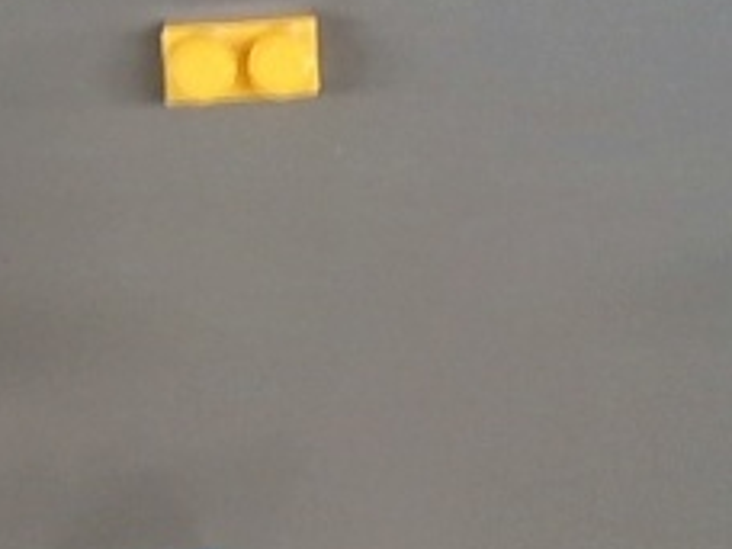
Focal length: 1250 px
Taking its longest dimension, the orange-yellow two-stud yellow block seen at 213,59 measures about 0.062 m.
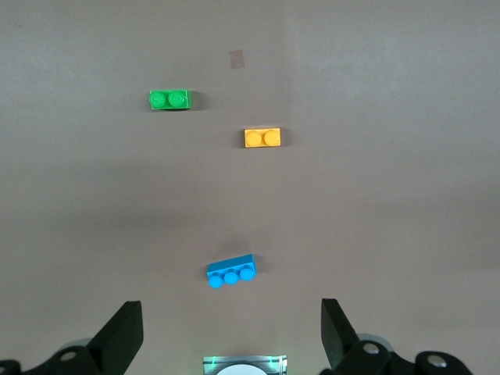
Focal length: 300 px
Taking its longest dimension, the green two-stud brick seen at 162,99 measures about 0.067 m.
